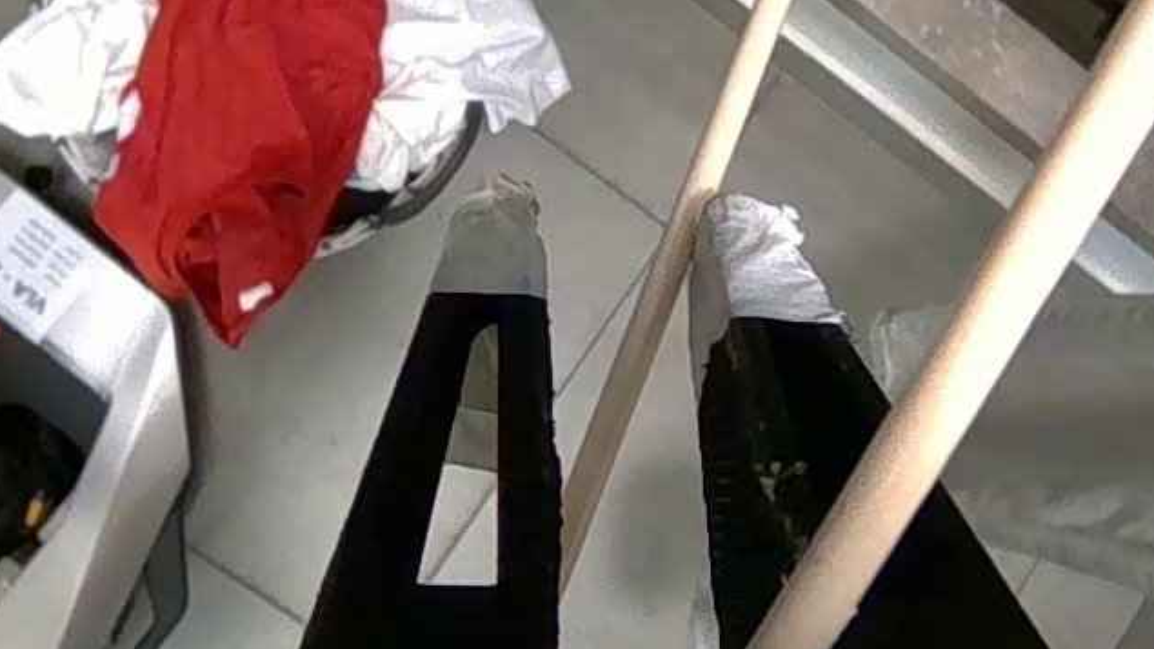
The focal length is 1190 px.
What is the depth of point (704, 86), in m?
1.45
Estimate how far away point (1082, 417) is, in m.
0.67
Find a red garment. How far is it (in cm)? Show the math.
Pixel: (258, 82)
Opposite edges: (135, 79), (362, 132)
Size in pixels = sqrt((362 - 135)**2 + (132 - 79)**2) = 233 px
Physical size ~ 19.5 cm
Distance from the camera = focal length * physical size / size in pixels = 1190 * 19.5 / 233 = 99.6 cm
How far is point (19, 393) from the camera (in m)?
1.11
